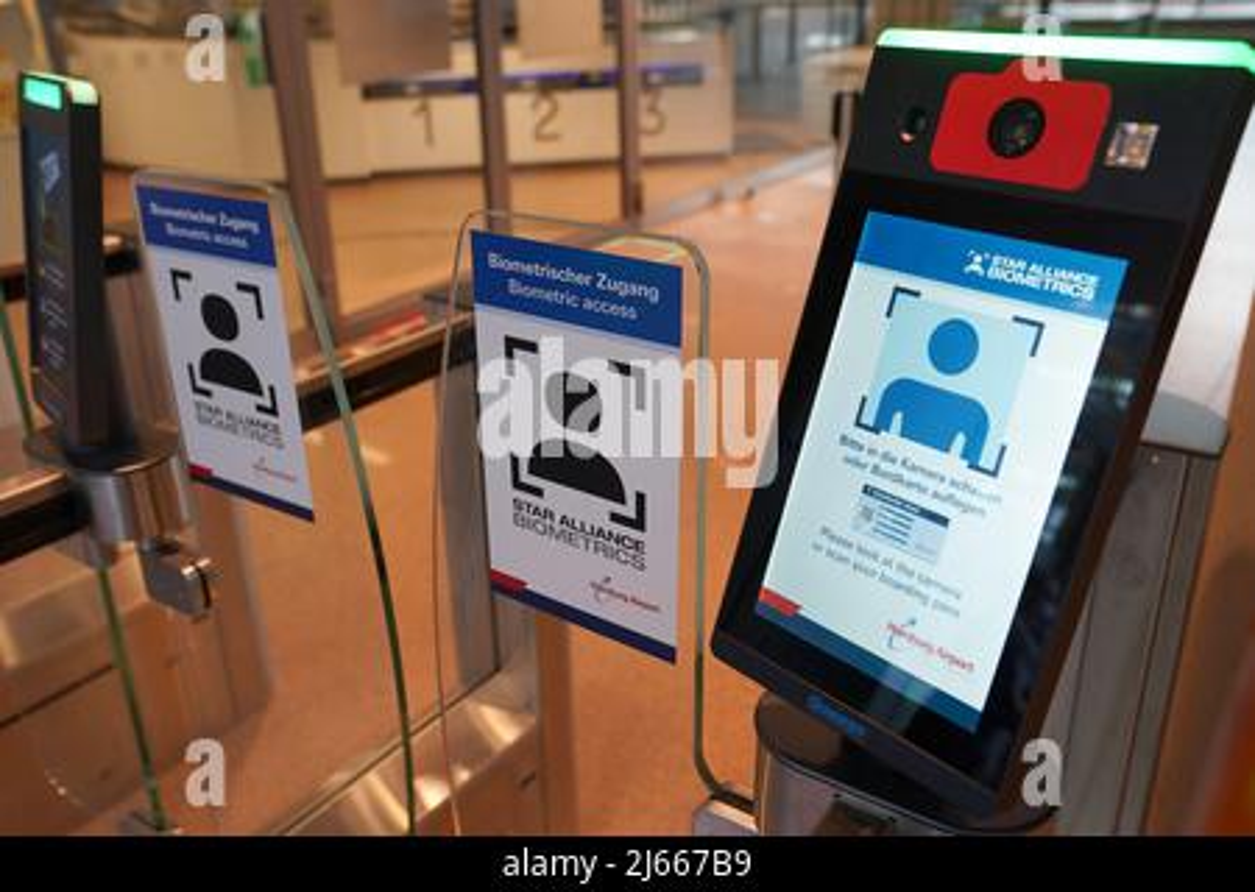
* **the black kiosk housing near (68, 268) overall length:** 270 millimetres
